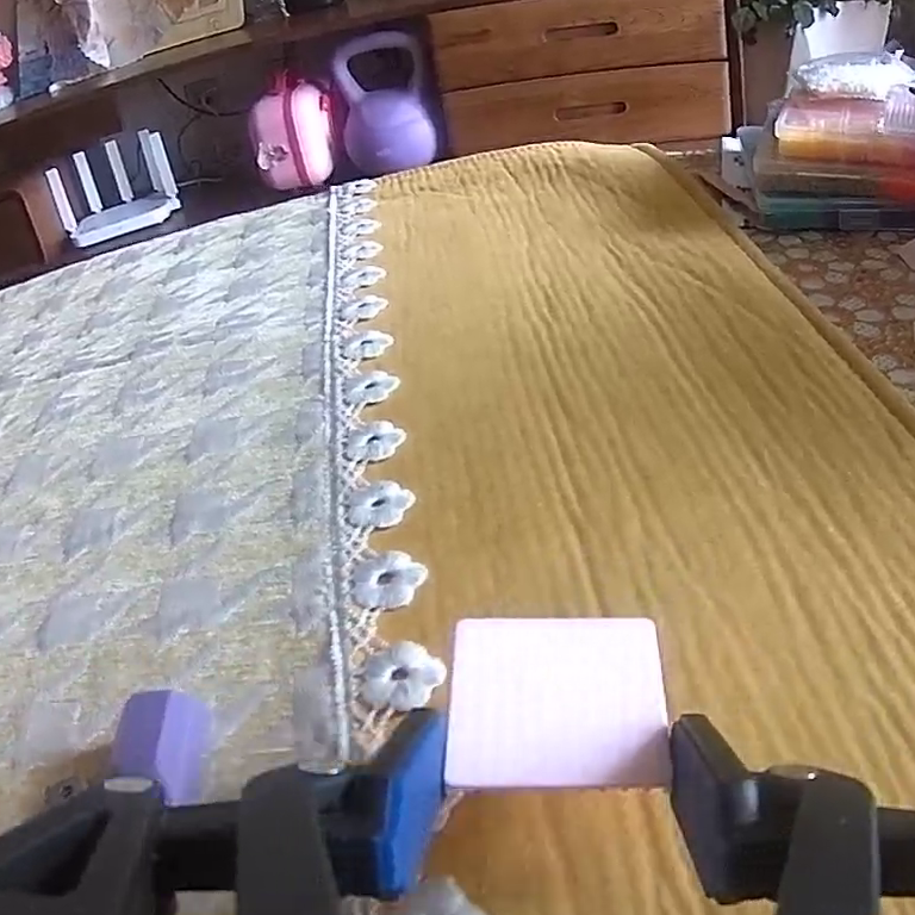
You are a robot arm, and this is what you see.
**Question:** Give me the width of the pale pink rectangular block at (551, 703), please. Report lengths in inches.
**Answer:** About 1.4 inches, judging by the image.

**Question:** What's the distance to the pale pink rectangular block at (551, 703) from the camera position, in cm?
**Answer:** Somewhere near 14.6 centimetres.

